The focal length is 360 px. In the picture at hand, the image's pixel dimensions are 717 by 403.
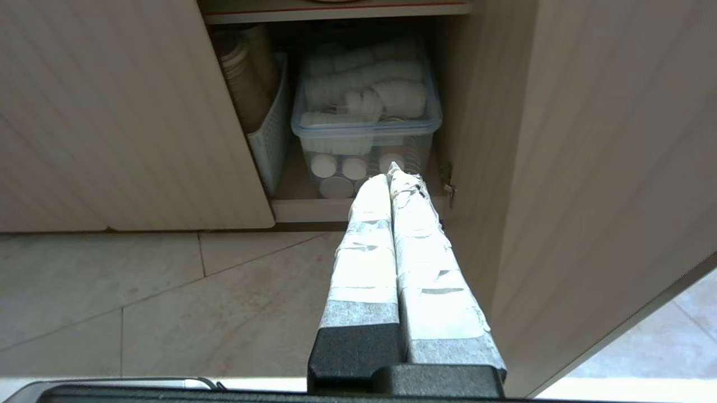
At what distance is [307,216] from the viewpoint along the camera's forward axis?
86.8cm

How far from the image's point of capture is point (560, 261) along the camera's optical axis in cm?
38.1

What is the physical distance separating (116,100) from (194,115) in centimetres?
12.4

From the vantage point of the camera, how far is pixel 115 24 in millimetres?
501

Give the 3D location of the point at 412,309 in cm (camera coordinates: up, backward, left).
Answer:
(-2.2, -7.6, -1.1)

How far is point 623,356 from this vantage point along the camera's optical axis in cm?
69.7

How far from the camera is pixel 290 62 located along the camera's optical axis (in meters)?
0.956

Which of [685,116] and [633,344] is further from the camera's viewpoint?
[633,344]

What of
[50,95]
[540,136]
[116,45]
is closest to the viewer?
[540,136]

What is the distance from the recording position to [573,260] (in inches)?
14.09

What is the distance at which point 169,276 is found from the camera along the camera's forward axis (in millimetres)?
854

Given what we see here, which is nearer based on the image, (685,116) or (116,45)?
(685,116)

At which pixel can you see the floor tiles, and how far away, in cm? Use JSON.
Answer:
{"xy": [168, 290], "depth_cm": 82.7}

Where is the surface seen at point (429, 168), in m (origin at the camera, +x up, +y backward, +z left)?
(0.083, -0.844, -0.160)

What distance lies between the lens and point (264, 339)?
0.746 metres

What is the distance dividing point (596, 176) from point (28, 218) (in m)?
1.134

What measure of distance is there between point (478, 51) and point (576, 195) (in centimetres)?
30.5

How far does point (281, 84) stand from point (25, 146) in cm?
51.3
